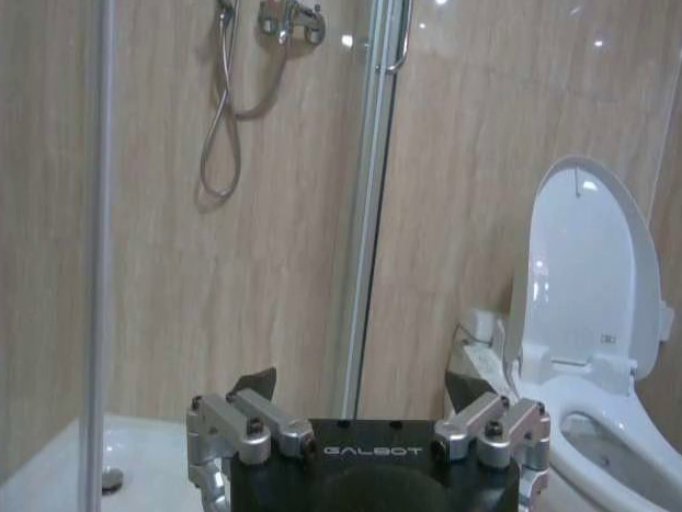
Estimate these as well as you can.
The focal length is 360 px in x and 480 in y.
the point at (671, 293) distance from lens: 48 inches
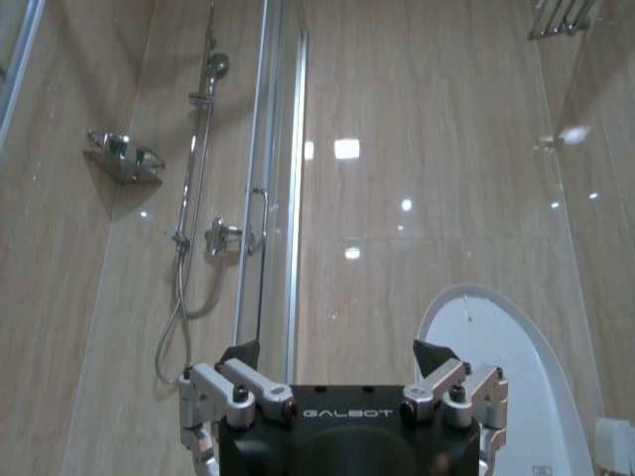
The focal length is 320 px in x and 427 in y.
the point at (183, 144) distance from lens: 60 inches
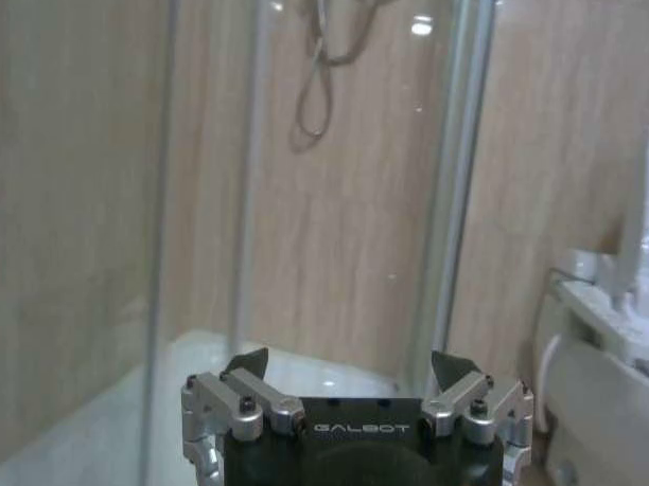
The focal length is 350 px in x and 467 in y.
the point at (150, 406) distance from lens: 20 inches
